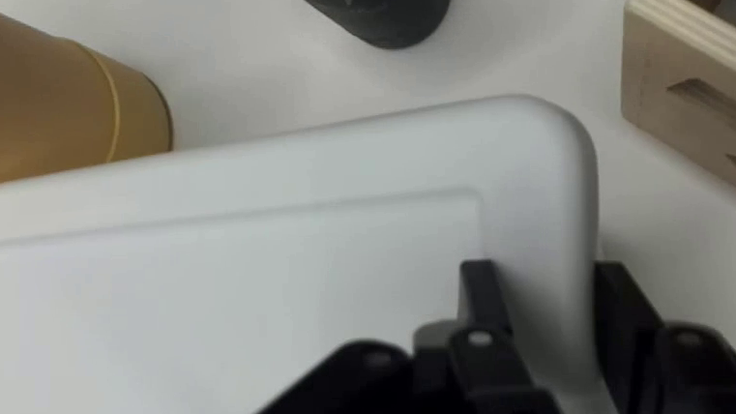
Along the camera's viewing axis, the white lid located at (156,364) is 0.21 m out.
Seen from the camera, of the spot at (351,229) and the spot at (48,84) the further one is the spot at (48,84).
The real-world distance between the spot at (237,287) and the white lid located at (156,364) is approximately 0.04 m.
With the spot at (481,375) set to zero depth, the spot at (237,287) sits at 0.09 m.
From where the picture was taken, the spot at (454,241) is about 0.17 m away.
The camera's distance to the spot at (40,133) comes out to 0.32 m.
